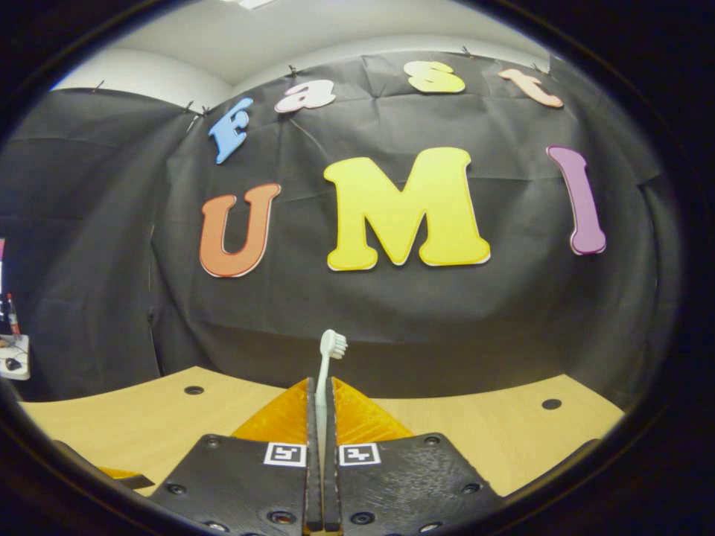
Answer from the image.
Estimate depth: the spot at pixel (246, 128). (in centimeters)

71.7 centimeters.

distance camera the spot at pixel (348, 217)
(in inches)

22.2 inches.

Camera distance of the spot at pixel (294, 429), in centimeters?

7.8 centimeters.

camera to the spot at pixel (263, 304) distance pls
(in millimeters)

582 millimeters.

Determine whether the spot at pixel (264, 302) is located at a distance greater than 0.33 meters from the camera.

Yes.

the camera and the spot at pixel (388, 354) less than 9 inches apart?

No.

